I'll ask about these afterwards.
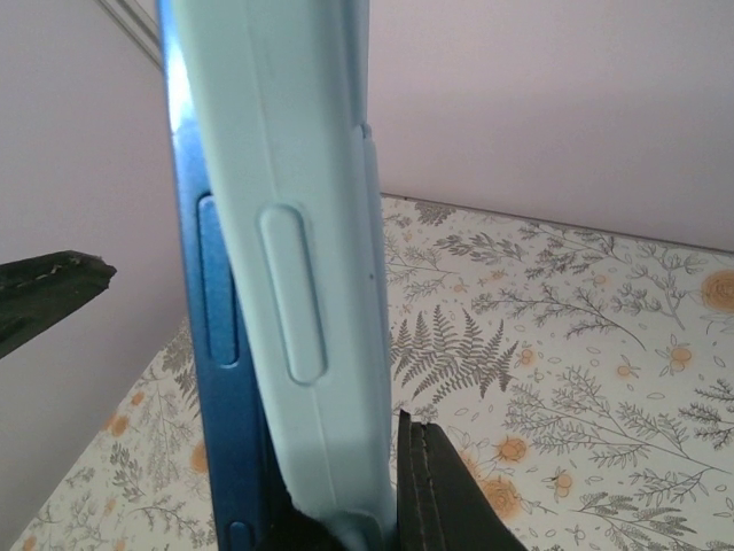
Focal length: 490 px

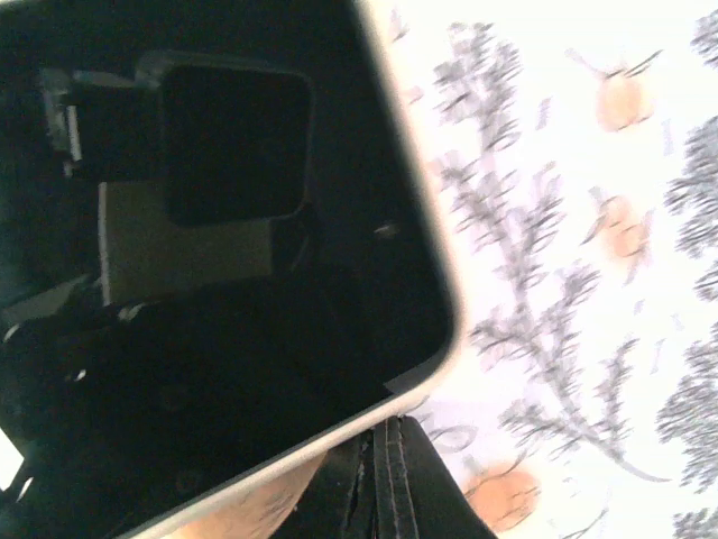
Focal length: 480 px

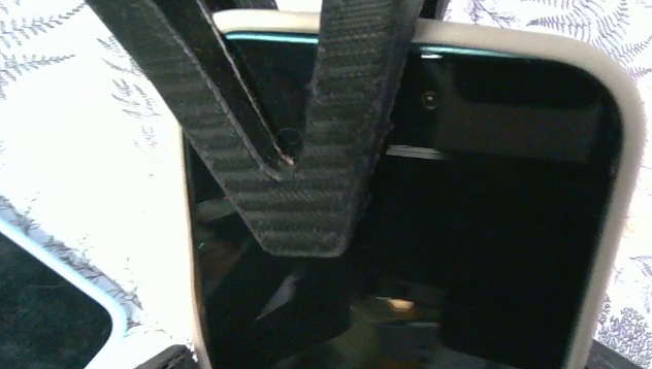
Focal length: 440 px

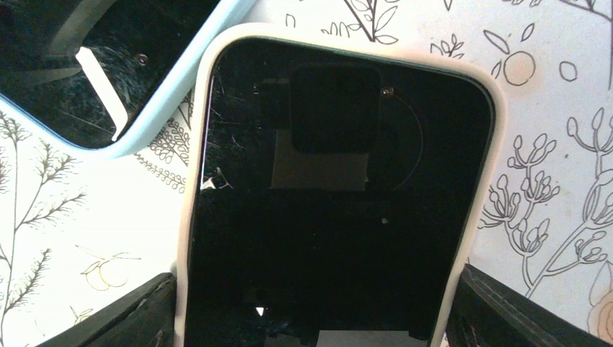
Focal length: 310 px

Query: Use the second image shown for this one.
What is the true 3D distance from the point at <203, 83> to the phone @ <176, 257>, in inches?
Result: 1.0 inches
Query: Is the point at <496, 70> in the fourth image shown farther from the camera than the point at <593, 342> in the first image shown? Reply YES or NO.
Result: NO
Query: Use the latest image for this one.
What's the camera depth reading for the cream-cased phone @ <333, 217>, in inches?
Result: 3.4 inches
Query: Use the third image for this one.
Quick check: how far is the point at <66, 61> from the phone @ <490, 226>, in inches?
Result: 8.9 inches
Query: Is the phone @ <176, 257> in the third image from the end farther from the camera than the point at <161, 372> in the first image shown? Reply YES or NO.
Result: NO
